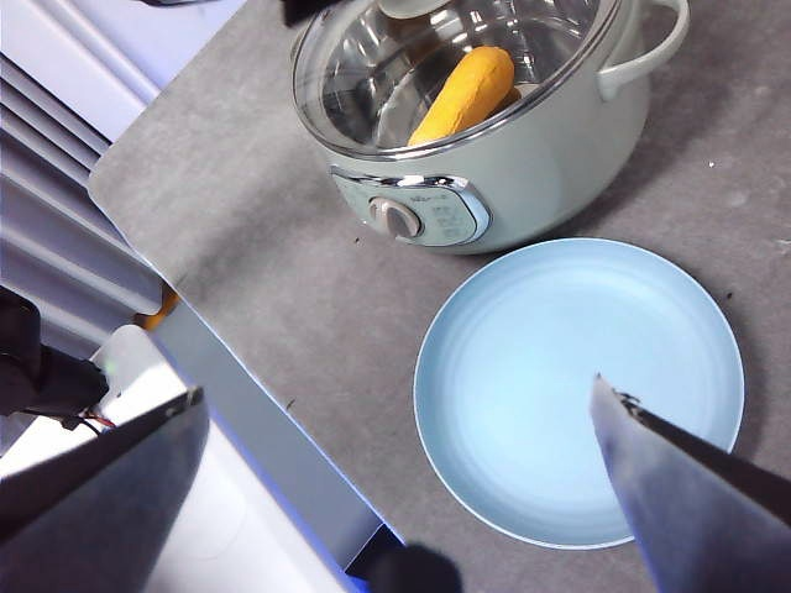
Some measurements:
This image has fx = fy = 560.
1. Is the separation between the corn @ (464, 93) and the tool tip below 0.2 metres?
no
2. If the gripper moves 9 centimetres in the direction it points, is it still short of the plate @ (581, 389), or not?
yes
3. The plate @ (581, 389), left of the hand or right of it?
It's right for the plate @ (581, 389).
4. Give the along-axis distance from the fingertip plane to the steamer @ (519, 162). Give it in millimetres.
233 millimetres forward.
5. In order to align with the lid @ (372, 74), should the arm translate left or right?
The answer is left.
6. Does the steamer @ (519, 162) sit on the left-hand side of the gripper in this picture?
no
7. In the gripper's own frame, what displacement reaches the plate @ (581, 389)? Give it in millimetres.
It's 114 millimetres right, 115 millimetres down and 197 millimetres forward in the gripper's frame.
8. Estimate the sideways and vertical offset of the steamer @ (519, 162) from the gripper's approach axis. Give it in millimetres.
It's 71 millimetres right and 24 millimetres up.
